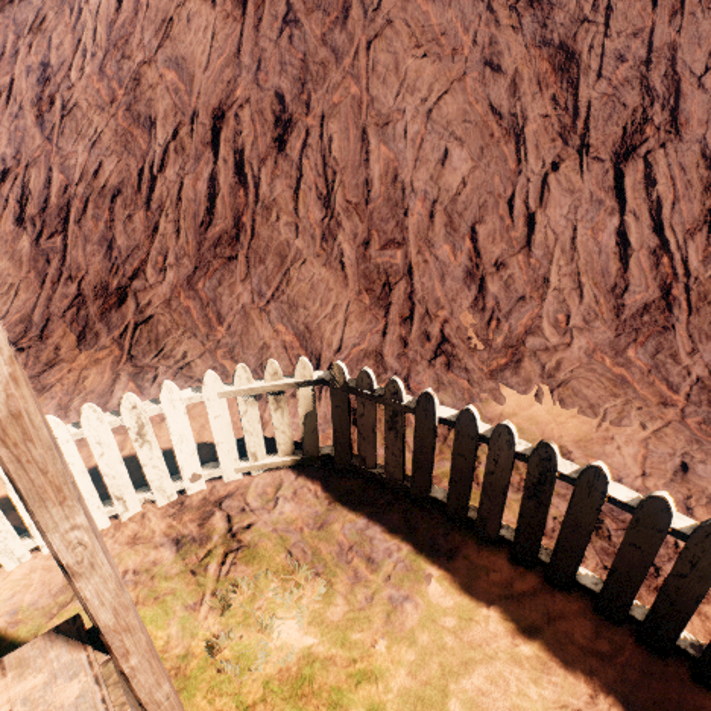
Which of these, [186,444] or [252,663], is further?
[186,444]

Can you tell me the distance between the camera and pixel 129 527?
11.2 feet

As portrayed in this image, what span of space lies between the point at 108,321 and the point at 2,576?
293cm

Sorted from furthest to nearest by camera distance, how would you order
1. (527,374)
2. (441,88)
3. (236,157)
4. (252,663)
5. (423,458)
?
1. (236,157)
2. (441,88)
3. (527,374)
4. (423,458)
5. (252,663)

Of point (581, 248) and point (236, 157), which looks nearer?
point (581, 248)

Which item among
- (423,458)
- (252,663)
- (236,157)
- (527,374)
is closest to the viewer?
(252,663)

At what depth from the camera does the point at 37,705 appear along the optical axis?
5.33ft

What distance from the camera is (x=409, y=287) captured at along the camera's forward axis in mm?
4881

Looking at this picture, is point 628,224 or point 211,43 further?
point 211,43

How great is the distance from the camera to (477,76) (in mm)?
5016

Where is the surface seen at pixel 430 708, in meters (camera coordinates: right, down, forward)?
(0.38, 1.78, 2.43)

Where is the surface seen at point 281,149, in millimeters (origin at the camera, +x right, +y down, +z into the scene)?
(-810, -2229, 5302)

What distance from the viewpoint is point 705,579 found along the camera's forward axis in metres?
2.30

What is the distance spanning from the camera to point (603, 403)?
4.23m

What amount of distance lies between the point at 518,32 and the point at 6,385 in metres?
5.60

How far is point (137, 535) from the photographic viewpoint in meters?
3.33

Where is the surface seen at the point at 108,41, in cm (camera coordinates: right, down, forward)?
(-331, -418, 646)

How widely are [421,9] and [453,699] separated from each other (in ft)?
19.4

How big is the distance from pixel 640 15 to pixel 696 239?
2.22 metres

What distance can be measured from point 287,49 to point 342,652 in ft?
19.0

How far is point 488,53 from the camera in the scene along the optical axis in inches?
197

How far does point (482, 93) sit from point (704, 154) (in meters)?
2.15

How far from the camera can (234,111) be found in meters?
5.53
